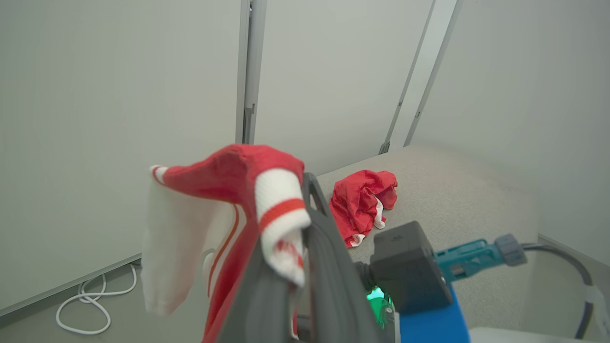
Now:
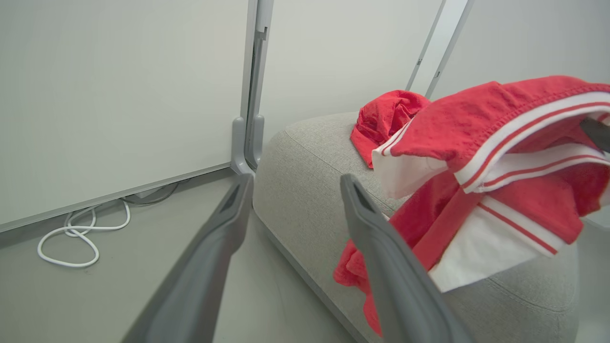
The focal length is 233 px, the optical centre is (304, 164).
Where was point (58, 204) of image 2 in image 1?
[74, 276]
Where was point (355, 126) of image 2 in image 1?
[331, 201]
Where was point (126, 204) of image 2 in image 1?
[132, 266]
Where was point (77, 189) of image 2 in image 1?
[90, 261]
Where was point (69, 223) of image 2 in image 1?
[83, 289]
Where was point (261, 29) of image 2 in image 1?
[249, 106]
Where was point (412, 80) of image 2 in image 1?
[395, 120]
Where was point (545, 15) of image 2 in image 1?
[509, 62]
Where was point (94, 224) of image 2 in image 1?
[105, 289]
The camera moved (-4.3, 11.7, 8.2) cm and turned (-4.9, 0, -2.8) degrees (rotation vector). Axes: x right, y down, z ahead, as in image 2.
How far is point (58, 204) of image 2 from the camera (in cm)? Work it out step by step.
Match in image 1: (74, 276)
Lens distortion: too large to triangulate
Estimated depth ≈ 49.7 cm
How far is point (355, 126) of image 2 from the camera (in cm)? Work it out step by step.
Match in image 1: (331, 201)
Lens distortion: small
With the camera's turn undone = (331, 201) rotated by (4.9, 0, 2.8) degrees = (329, 182)
Parallax in y = 182 - 126 = 56 px
Pixels from centre = 182 - 164 = 18 px
Depth = (focal length * move down - pixels from centre * move ahead) / parallax = (233 * 11.7 - 18 * 8.2) / 56 = (2726.1 - 147.6) / 56 = 2578.5 / 56 = 46.0 cm
